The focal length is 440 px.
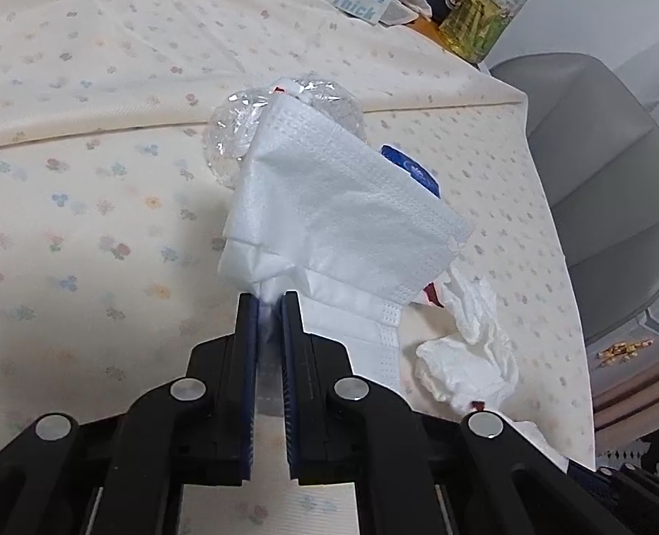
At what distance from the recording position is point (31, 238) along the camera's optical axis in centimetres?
14.8

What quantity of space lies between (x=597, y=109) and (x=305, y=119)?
2.384 ft

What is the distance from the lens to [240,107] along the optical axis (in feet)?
0.750

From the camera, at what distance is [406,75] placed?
400 millimetres

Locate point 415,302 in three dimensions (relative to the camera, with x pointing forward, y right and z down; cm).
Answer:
(23.9, 4.8, 2.0)

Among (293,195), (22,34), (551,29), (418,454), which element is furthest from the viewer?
(551,29)

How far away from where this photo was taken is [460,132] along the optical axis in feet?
1.350

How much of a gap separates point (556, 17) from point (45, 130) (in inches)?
45.79

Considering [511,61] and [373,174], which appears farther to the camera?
[511,61]

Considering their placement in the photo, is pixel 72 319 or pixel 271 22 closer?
pixel 72 319

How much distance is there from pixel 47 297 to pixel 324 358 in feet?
0.377

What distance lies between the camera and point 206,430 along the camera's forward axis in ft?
0.244

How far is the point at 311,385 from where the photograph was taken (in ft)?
0.293

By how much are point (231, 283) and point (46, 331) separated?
0.258 feet

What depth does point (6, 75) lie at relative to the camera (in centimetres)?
17.0

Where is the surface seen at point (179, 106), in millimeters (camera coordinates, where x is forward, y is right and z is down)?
(213, -80, -86)

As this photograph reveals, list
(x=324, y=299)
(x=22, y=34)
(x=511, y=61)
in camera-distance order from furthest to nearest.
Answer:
(x=511, y=61)
(x=22, y=34)
(x=324, y=299)

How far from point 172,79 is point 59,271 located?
0.467ft

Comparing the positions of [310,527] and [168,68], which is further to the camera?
[168,68]

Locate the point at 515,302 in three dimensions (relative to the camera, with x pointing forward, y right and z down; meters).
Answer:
(0.306, 0.140, 0.030)

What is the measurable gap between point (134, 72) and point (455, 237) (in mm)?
204

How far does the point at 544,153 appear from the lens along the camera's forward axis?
0.671 metres

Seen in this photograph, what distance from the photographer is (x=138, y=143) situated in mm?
201
